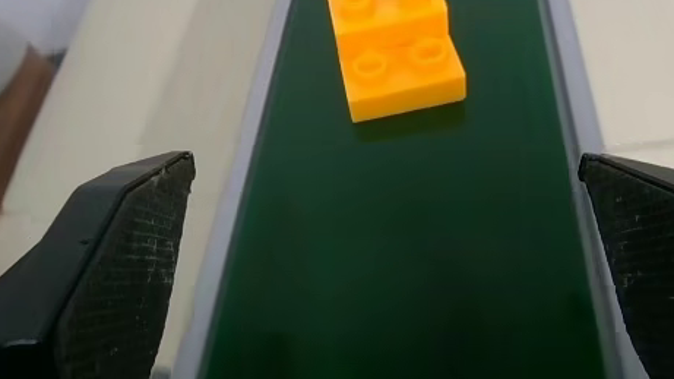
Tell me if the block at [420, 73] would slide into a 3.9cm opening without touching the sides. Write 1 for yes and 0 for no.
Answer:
1
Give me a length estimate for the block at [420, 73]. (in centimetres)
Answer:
Around 3.0cm, longest side.
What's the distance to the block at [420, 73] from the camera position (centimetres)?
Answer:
About 14.8cm.
